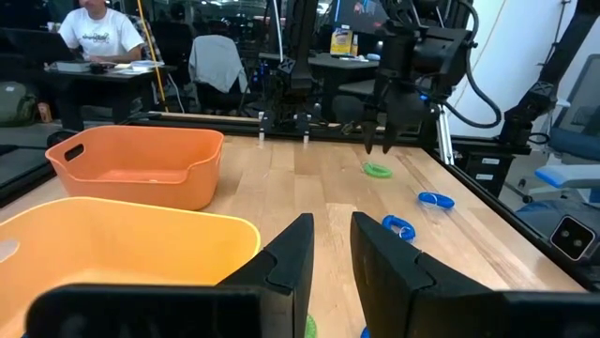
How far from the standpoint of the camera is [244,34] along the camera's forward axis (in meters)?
2.835

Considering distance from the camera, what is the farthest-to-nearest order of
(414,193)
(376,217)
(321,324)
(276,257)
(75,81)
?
(75,81)
(414,193)
(376,217)
(321,324)
(276,257)

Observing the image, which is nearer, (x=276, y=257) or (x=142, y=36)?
(x=276, y=257)

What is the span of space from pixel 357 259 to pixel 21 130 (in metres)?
3.869

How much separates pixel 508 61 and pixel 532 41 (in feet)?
0.814

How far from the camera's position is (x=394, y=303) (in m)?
0.066

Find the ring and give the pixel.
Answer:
[377, 169]

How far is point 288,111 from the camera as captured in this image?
0.728 meters

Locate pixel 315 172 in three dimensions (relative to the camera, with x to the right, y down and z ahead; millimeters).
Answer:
(25, 0, 584)

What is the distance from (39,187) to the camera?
44.8cm

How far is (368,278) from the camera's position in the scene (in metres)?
0.083

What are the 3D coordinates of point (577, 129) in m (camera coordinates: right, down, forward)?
(2.114, -0.331, 2.313)

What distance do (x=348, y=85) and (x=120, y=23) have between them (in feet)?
4.978

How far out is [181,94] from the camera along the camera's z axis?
261.9 cm

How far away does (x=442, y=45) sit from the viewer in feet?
1.385

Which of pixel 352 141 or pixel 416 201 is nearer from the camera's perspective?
pixel 416 201

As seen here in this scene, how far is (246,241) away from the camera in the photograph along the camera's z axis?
26.0 centimetres

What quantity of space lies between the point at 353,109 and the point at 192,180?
0.893 ft
